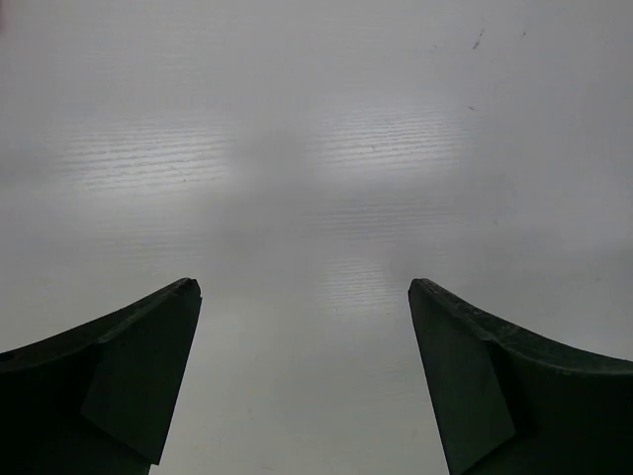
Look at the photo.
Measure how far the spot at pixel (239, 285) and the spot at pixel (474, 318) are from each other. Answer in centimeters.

It's about 25.1 centimeters.

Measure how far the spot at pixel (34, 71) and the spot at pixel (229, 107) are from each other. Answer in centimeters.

It's about 13.5 centimeters.

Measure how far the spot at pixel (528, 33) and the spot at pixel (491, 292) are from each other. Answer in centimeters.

It's about 23.0 centimeters.

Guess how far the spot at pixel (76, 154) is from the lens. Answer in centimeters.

The camera is 28.4 centimeters from the spot at pixel (76, 154).

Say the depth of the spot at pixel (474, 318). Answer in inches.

Somewhere near 3.9 inches.

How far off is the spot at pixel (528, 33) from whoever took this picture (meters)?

Roughly 0.323 meters.

